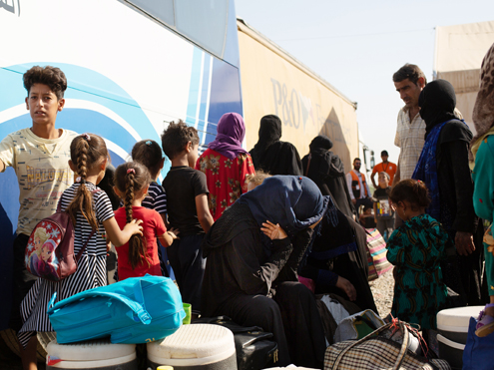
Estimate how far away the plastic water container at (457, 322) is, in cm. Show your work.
Edge pixels: (436, 316), (478, 315)
True size ~ 20.0 cm
Size in pixels = sqrt((478 - 436)**2 + (316 - 315)**2) = 42 px
Focal length ~ 500 px
Depth = focal length * true size / size in pixels = 500 * 20.0 / 42 = 238.1 cm
